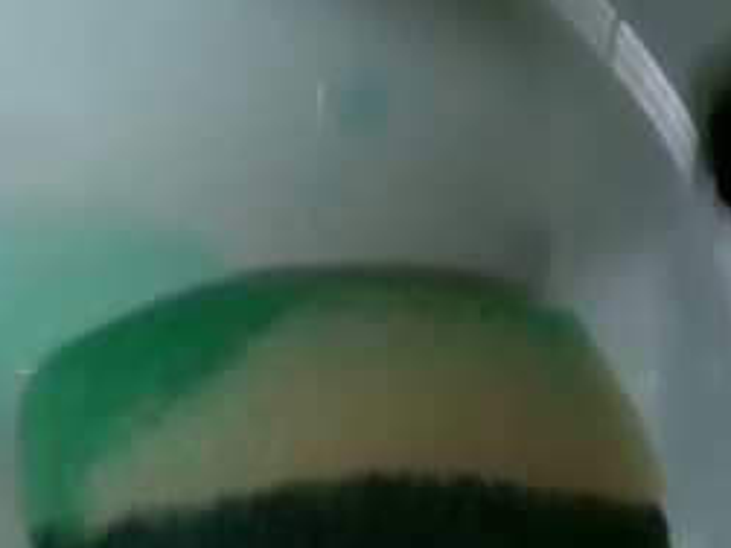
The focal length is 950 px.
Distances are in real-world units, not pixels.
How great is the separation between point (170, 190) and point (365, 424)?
1.05 inches

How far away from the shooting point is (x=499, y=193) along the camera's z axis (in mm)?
97

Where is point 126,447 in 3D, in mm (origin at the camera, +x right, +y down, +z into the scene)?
(-20, 15, 78)

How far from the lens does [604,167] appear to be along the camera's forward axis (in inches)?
3.97

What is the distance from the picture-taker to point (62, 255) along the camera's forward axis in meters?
0.081

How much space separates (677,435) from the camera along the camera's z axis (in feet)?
0.379

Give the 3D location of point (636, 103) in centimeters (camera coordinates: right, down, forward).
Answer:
(2.8, -1.7, 10.0)

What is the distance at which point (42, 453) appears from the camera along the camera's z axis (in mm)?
81

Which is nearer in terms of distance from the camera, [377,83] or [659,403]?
[377,83]

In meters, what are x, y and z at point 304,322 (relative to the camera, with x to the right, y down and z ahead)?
(-0.005, 0.004, 0.083)

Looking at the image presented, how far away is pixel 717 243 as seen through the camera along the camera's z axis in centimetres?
11.0

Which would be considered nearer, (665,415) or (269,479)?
(269,479)

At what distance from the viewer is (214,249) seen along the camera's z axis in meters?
0.087

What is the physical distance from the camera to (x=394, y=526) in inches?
3.20

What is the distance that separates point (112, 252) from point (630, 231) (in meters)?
0.056

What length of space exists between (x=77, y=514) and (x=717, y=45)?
0.080 meters

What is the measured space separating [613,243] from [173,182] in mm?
49

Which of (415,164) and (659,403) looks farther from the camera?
(659,403)

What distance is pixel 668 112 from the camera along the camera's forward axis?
0.102 metres
